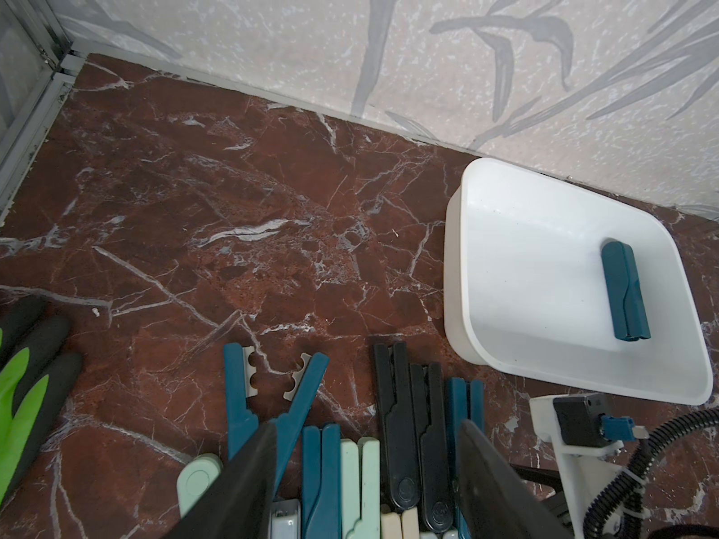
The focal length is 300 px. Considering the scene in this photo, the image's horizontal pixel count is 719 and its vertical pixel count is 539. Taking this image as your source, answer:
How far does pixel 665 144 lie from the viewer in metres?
0.48

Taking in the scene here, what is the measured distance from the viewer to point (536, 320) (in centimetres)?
40.6

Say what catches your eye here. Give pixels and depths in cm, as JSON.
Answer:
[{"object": "black pruning pliers", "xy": [396, 443], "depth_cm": 29.1}]

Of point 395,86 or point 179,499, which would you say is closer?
point 179,499

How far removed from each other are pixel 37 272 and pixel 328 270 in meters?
0.27

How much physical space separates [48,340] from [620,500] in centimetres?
43.7

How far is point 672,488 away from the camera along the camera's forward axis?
381mm

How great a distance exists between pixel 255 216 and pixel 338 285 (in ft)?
0.40

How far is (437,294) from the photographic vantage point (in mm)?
385

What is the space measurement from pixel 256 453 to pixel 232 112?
413mm

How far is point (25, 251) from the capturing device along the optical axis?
28.8 centimetres

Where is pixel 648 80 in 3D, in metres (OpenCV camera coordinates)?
(0.385, -0.236, 0.390)

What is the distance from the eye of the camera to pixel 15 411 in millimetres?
237

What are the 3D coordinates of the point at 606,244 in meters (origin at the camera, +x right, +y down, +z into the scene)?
(0.397, -0.038, 0.473)

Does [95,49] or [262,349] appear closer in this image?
[262,349]

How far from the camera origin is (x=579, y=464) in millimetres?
211

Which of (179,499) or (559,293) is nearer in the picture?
(179,499)

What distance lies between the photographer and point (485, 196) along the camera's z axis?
1.418 ft
